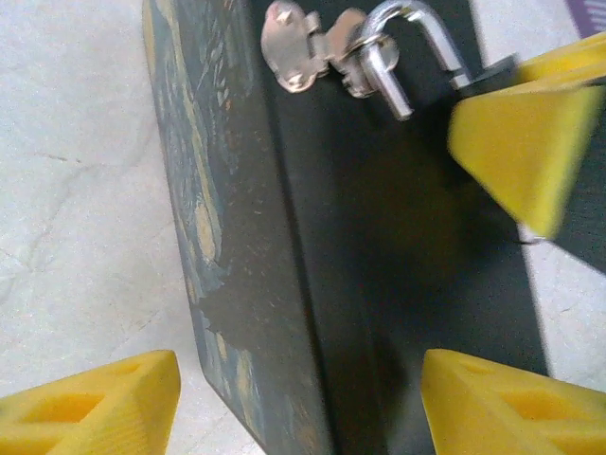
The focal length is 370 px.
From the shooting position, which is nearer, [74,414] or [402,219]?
[74,414]

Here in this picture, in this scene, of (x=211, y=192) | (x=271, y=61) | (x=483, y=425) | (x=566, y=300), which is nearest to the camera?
(x=483, y=425)

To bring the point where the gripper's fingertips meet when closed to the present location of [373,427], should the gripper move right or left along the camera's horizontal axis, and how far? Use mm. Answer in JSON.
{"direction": "right", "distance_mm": 18}

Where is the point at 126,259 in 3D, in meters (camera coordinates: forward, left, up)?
(0.234, 0.108, -0.019)

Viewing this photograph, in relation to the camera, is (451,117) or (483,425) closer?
(483,425)

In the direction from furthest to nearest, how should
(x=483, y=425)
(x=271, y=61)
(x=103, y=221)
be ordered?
(x=103, y=221) → (x=271, y=61) → (x=483, y=425)

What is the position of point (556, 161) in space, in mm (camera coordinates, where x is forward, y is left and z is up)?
(76, -54, 14)

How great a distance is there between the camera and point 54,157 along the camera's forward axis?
0.225 meters

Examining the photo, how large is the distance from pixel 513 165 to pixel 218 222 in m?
0.101

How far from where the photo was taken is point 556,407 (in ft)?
0.218

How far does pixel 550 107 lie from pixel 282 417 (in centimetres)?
10.7

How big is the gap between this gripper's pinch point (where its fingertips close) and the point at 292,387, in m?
0.014

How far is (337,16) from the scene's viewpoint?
3.86 inches

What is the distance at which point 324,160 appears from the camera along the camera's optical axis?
0.095 metres

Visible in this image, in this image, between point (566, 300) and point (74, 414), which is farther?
point (566, 300)

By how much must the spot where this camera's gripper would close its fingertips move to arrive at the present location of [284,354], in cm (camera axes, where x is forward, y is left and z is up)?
(1.2, 0.4, 0.0)

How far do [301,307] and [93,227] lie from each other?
0.189 metres

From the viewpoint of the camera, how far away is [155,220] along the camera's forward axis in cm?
24.4

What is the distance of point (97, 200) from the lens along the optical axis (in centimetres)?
23.1

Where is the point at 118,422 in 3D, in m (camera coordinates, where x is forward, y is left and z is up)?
(0.064, 0.031, -0.034)

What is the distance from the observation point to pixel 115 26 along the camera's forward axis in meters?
0.247

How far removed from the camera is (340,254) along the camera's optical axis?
0.307 feet

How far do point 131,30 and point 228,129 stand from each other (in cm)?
19.2

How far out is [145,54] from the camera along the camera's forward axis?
0.253 m

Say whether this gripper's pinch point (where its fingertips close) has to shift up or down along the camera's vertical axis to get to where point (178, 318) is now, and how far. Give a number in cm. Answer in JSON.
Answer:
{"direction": "down", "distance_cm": 2.3}

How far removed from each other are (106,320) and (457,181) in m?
0.213

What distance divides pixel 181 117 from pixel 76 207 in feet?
0.340
